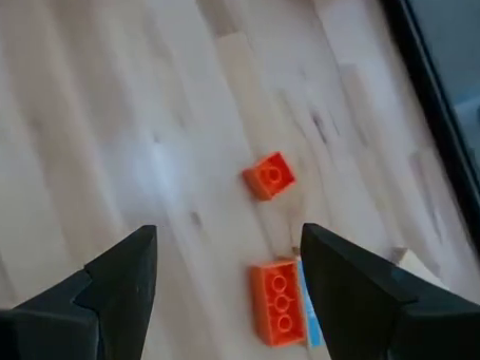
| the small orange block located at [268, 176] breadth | 3.8 cm. |
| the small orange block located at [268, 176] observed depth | 29.0 cm. |
